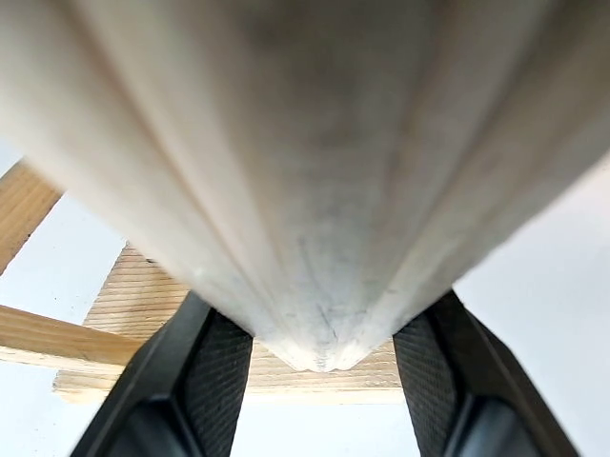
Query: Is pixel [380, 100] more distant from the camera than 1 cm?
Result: Yes.
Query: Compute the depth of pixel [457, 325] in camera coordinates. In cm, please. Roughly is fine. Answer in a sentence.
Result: Along the camera's viewing axis, pixel [457, 325] is 6 cm out.
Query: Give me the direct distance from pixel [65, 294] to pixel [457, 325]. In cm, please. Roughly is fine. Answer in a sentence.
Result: A straight line from pixel [65, 294] to pixel [457, 325] would be 30 cm long.
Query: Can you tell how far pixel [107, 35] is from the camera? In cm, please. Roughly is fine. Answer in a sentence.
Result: The camera sees pixel [107, 35] at a depth of 3 cm.
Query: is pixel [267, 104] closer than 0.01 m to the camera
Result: No.
